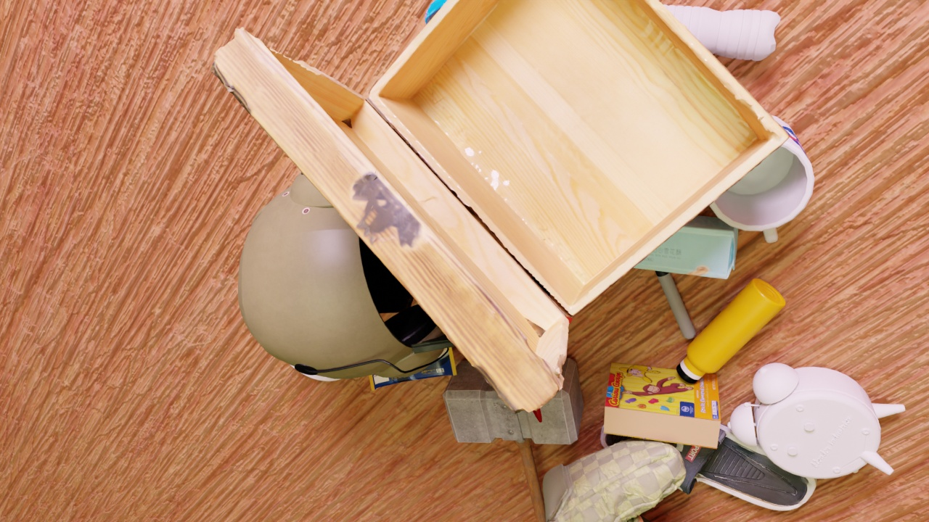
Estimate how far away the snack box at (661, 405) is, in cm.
79.8
